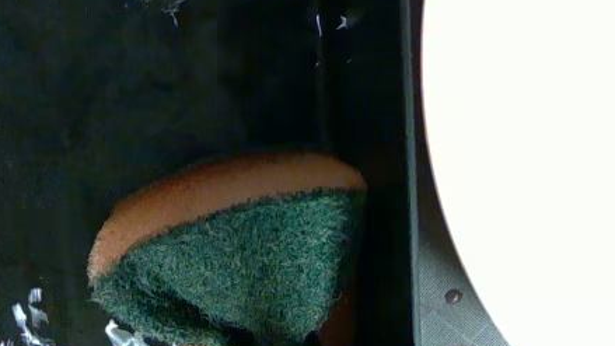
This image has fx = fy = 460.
### Depth reading at the spot at (90, 98)? Measure in cm. Answer in a sentence.
Its depth is about 10.4 cm.

### In three-dimensional space, how far apart are the spot at (271, 251) and the spot at (453, 243)? Measure in cm. Tell me briefly.
Close to 4.7 cm.

### Checking: how far is the spot at (122, 140) from my camera right now? Measure in cm. Tell me briefly.
Maybe 10.6 cm.

### The spot at (18, 53) is how far from the camera? Measure in cm. Tell me briefly.
10.2 cm from the camera.

